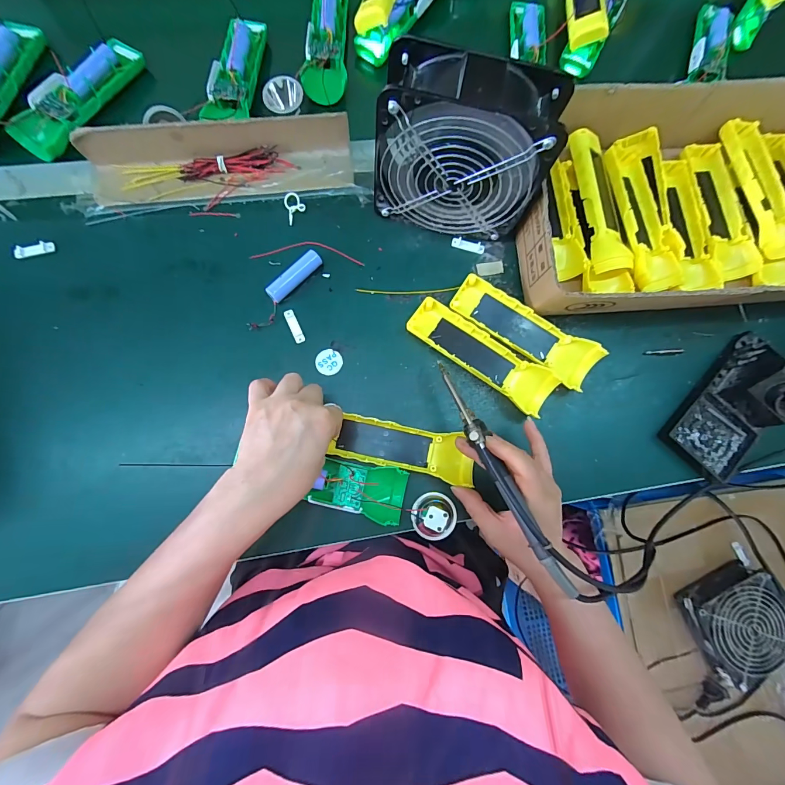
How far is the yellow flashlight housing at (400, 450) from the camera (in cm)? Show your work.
Edge pixels: (332, 442), (473, 466)
Real size ≈ 13.9 cm
Size in pixels = √((473 - 332)² + (466 - 442)²) = 143 px
Focal length ≈ 360 px
Distance from the camera = focal length × real size / size in pixels = 360 × 13.9 / 143 = 35.0 cm
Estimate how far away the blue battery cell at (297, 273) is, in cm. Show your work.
Edge pixels: (269, 298), (318, 255)
Real size ≈ 6.9 cm
Size in pixels = √((318 - 269)² + (298 - 255)²) = 65 px
Distance from the camera = focal length × real size / size in pixels = 360 × 6.9 / 65 = 38.2 cm
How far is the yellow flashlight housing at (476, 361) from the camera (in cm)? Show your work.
Edge pixels: (417, 308), (546, 398)
Real size ≈ 16.5 cm
Size in pixels = √((546 - 417)² + (398 - 308)²) = 157 px
Distance from the camera = focal length × real size / size in pixels = 360 × 16.5 / 157 = 37.8 cm
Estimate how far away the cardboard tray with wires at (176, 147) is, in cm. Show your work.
Edge pixels: (90, 167), (350, 152)
Real size ≈ 27.8 cm
Size in pixels = √((350 - 90)² + (167 - 152)²) = 260 px
Distance from the camera = focal length × real size / size in pixels = 360 × 27.8 / 260 = 38.5 cm
